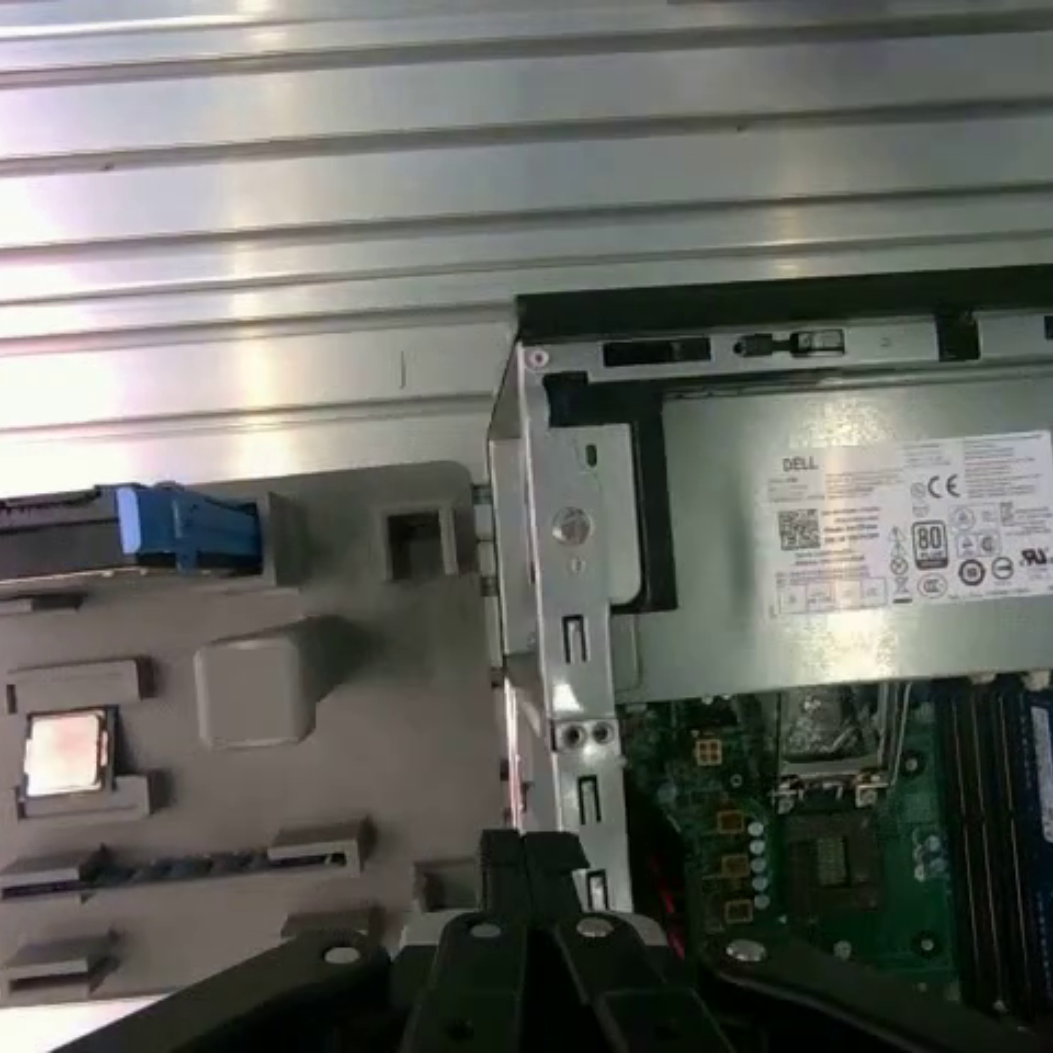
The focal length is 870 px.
Q: open gripper how much for the small chip at (66, 744)? Tell me briefly.
A: Side to side, the width of the small chip at (66, 744) is about 34 millimeters.
Q: What is the distance between the camera and the small chip at (66, 744)? Tell me briefly.
A: Looking through the camera, the small chip at (66, 744) is about 356 millimeters away.
